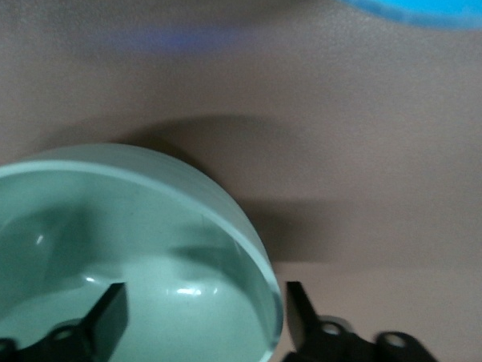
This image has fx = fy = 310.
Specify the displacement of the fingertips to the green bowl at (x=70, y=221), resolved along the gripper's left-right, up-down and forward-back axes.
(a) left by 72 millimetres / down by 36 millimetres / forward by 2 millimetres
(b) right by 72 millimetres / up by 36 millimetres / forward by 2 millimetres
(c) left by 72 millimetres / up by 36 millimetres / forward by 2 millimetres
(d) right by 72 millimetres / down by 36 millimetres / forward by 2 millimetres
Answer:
(c)
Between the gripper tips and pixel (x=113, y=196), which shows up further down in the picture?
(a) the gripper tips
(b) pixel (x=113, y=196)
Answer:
(a)
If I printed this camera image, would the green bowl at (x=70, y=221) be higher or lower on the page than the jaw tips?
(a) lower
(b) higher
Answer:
(b)
